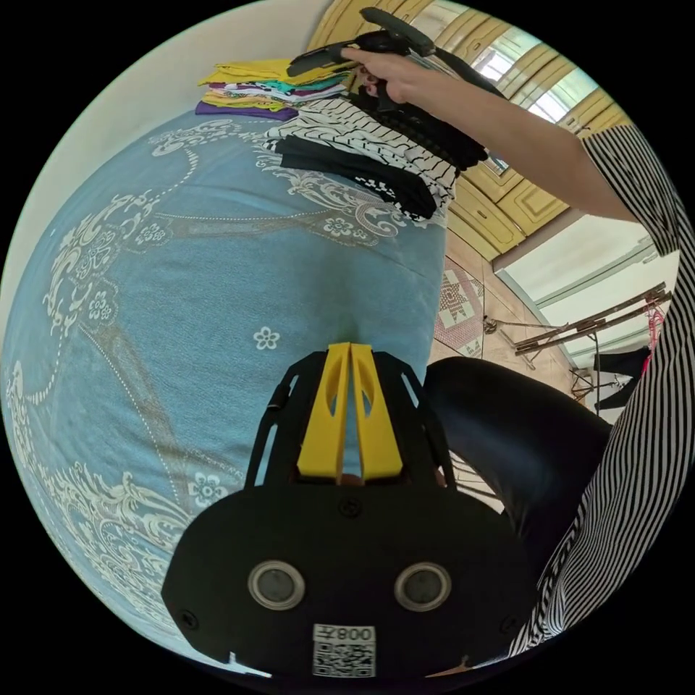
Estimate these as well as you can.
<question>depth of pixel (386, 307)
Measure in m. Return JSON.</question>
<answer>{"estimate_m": 0.235}</answer>
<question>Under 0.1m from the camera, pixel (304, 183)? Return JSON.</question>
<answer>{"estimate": false}</answer>
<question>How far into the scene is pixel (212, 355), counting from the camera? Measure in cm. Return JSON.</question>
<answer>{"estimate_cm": 16.8}</answer>
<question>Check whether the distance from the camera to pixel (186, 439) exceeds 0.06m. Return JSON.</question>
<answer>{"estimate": true}</answer>
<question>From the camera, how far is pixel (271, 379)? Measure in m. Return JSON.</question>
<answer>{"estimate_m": 0.178}</answer>
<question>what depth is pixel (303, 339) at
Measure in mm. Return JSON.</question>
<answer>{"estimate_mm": 197}</answer>
